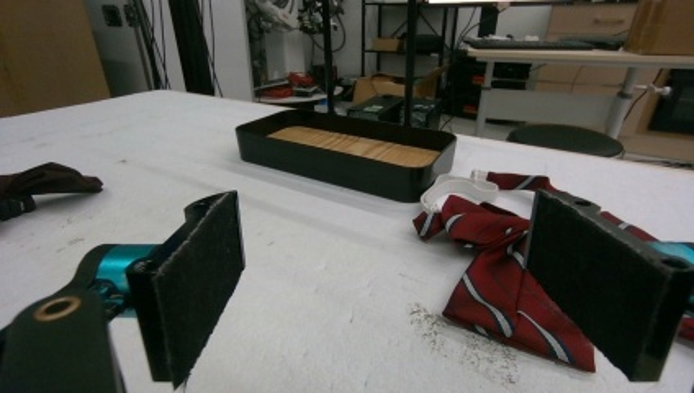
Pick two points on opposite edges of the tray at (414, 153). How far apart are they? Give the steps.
True size: about 19.6 cm
Edges: (236, 135), (448, 171)
Size in pixels = sqrt((448 - 236)^2 + (171 - 135)^2) = 215 px
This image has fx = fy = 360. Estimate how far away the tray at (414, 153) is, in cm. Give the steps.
Distance = focal length * true size / size in pixels = 360 * 19.6 / 215 = 32.8 cm
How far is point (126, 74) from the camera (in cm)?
207.3
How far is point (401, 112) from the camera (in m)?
1.766
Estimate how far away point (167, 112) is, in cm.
52.2
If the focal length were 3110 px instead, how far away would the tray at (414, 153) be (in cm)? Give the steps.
Distance = focal length * true size / size in pixels = 3110 * 19.6 / 215 = 283.5 cm
